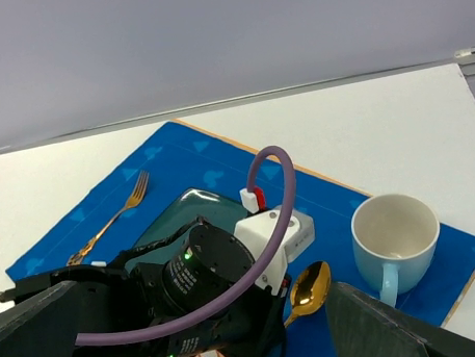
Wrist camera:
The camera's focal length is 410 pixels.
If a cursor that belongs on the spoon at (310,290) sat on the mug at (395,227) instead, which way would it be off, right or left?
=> Right.
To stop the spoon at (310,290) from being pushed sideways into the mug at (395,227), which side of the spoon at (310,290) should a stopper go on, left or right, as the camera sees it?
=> Right.
